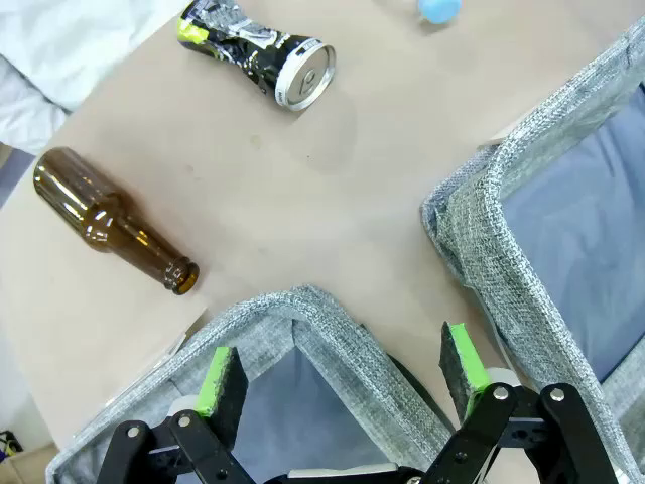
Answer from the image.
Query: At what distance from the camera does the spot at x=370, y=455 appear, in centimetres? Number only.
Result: 22.7
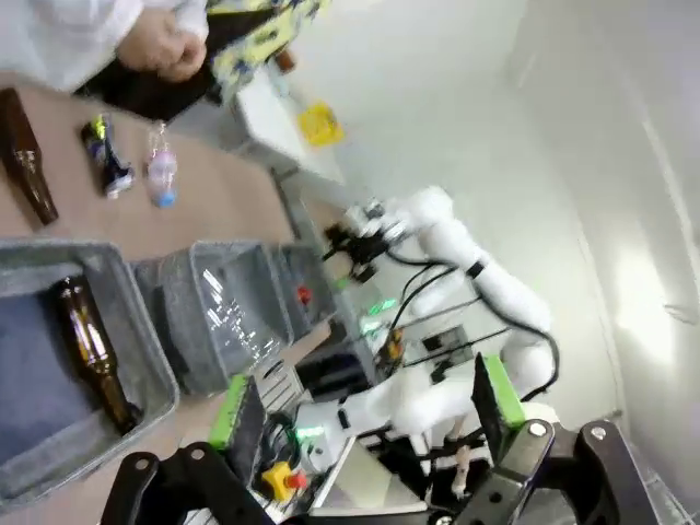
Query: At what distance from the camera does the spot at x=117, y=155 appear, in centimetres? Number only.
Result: 51.3
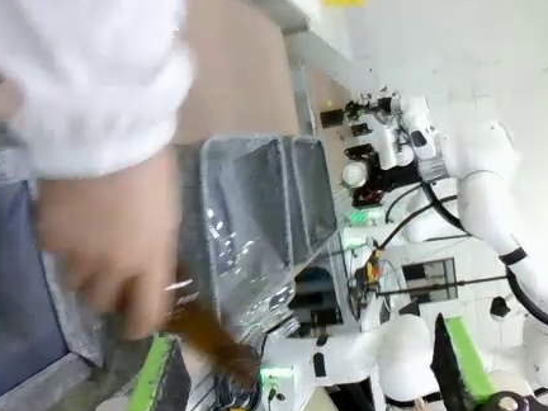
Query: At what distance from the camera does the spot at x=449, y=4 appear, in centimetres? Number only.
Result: 284.0
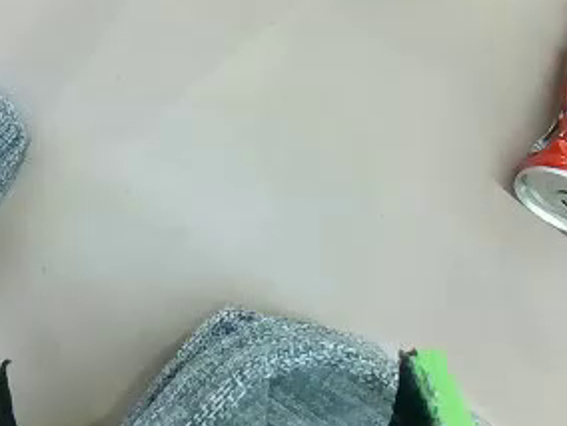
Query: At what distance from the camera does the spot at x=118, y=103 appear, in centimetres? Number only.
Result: 26.4
